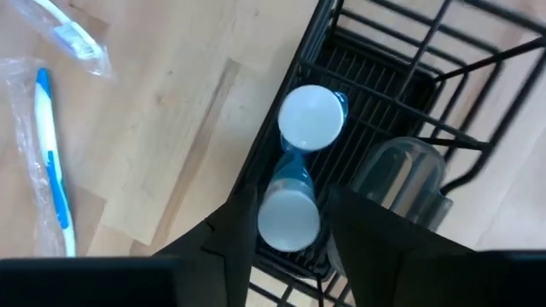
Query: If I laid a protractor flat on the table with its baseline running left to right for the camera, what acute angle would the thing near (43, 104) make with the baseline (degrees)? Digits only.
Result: 86
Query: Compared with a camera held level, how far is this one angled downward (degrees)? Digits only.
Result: 82
